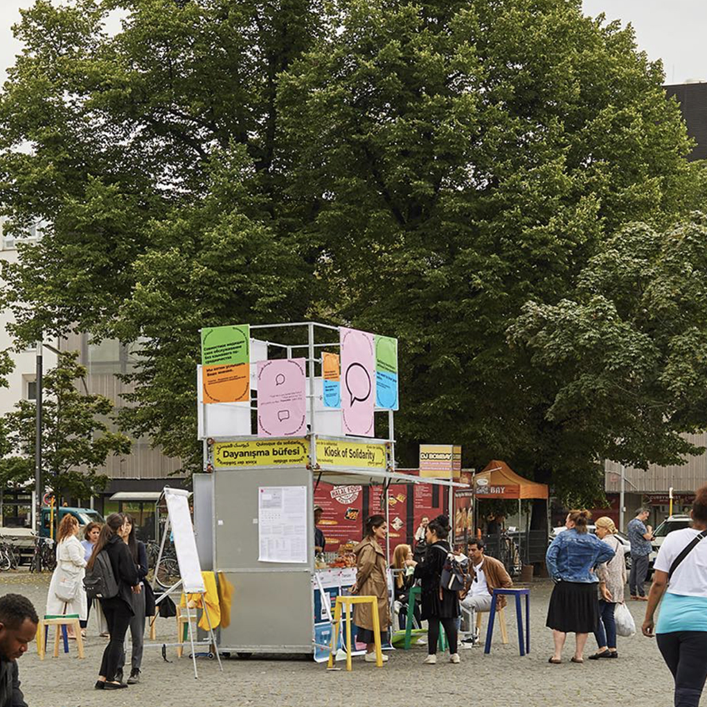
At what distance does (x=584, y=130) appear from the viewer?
36950mm

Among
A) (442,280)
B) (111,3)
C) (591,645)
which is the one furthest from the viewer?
(111,3)

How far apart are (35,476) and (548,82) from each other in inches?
1018

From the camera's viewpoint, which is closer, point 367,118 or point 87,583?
point 87,583

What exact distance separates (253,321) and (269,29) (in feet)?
27.4

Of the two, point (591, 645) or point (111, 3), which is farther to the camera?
point (111, 3)

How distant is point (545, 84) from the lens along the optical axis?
37.0 metres

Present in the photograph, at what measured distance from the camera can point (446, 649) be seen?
69.5 feet

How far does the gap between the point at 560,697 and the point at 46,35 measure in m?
31.9

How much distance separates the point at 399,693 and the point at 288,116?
77.3ft

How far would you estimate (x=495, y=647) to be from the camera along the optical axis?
21.8 metres

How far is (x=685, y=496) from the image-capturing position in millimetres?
72952

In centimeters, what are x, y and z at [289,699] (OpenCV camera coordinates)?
(-61, 328, 1557)

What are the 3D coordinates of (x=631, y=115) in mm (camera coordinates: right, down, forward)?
(6281, -5389, 37239)

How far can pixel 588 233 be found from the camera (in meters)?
35.9

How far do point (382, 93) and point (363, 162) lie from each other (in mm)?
1897

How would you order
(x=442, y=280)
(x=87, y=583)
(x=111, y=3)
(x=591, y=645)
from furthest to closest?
(x=111, y=3) → (x=442, y=280) → (x=591, y=645) → (x=87, y=583)

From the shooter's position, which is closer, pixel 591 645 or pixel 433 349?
pixel 591 645

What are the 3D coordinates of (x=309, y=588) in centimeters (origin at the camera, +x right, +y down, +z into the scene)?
(-53, 284, 1979)

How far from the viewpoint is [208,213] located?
123ft

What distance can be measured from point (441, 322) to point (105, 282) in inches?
336

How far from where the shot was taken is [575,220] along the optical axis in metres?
35.4

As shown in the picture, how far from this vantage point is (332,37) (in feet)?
129
